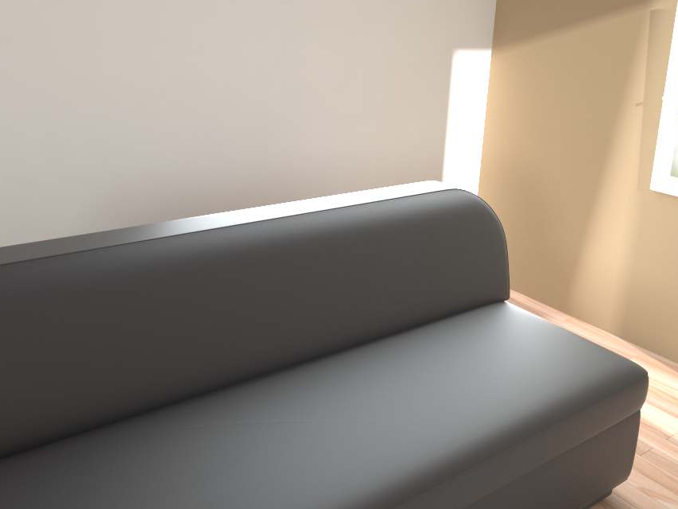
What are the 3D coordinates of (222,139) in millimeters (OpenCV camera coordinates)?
(-484, -478, 2884)

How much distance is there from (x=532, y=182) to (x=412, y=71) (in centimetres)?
87

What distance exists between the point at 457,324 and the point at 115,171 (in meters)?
1.39

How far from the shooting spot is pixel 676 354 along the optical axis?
3.18 meters

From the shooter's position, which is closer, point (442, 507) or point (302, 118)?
point (442, 507)

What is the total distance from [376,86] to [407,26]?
1.09 ft

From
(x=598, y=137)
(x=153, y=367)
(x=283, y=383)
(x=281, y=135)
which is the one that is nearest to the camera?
(x=153, y=367)

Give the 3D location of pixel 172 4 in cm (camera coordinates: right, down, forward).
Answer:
(-63, -95, 257)

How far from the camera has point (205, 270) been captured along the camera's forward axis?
1932 mm

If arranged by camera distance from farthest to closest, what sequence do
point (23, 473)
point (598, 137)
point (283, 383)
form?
point (598, 137) > point (283, 383) > point (23, 473)

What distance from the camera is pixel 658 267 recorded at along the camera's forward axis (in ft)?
10.4

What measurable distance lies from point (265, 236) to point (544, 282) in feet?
6.83

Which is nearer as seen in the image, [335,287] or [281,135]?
[335,287]

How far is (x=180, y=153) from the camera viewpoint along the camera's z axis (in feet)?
9.15

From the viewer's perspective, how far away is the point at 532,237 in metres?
3.70

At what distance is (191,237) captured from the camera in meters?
1.97

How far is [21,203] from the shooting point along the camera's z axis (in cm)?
249

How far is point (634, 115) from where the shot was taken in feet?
10.2

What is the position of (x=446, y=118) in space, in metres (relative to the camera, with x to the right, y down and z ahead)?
(0.56, -0.72, 3.62)

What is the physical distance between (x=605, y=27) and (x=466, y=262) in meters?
1.47

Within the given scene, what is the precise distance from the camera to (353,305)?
2170 millimetres

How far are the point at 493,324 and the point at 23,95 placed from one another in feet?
5.84
